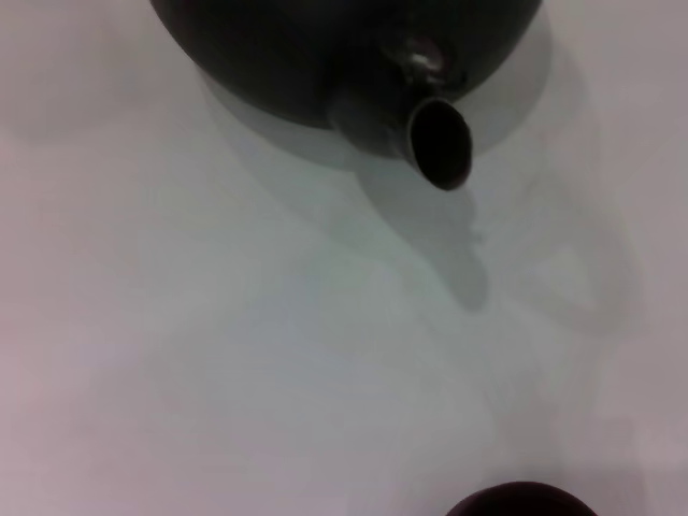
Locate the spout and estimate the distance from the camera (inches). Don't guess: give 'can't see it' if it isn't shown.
440,143, 5.4 in

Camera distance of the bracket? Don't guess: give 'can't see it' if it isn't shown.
can't see it

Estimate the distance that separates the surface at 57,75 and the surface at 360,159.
4.0 in.

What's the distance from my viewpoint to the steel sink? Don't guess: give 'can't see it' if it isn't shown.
can't see it

